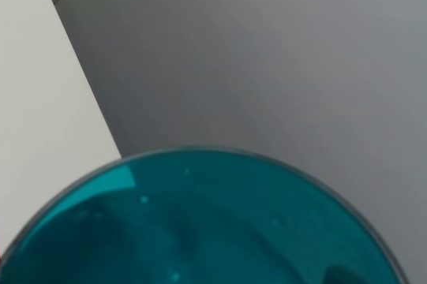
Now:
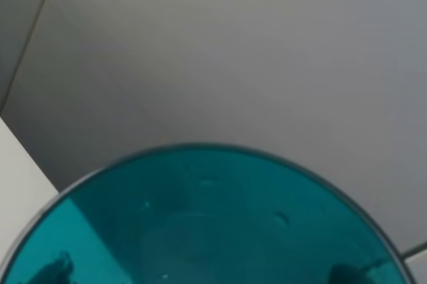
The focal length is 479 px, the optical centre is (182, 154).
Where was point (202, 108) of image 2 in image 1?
[290, 74]
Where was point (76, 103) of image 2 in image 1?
[132, 38]
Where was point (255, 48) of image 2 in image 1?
[386, 12]
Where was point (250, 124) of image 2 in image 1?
[347, 105]
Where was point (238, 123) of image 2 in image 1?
[332, 101]
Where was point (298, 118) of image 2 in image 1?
[415, 110]
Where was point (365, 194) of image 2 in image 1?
out of view
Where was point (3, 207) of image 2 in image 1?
[41, 122]
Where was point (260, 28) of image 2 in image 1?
out of view
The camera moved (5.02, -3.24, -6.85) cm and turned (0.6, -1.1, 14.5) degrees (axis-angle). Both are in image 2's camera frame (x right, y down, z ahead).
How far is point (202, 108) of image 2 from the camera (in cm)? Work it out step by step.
In image 1: (290, 74)
Lens distortion: small
With the camera's turn undone = (290, 74) rotated by (-0.6, 1.1, -14.5) degrees = (276, 53)
Disparity in x = 276 - 202 = 74 px
Pixels from centre = 276 - 182 = 94 px
Depth = (focal length * move right - pixels from centre * move ahead) / disparity = (479 * 5.02 - 94 * (-6.85)) / 74 = (2404.58 - (-643.9)) / 74 = 3048.48 / 74 = 41.2 cm
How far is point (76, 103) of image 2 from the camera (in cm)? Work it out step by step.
In image 1: (132, 38)
Lens distortion: small
With the camera's turn undone = (132, 38) rotated by (-0.6, 1.1, -14.5) degrees = (115, 58)
Disparity in y = 58 - 103 = -45 px
Pixels from centre = 58 - 154 = -96 px
Depth = (focal length * move down - pixels from centre * move ahead) / disparity = (479 * (-3.24) - (-96) * (-6.85)) / (-45) = (-1551.96 - 657.6) / (-45) = -2209.56 / (-45) = 49.1 cm
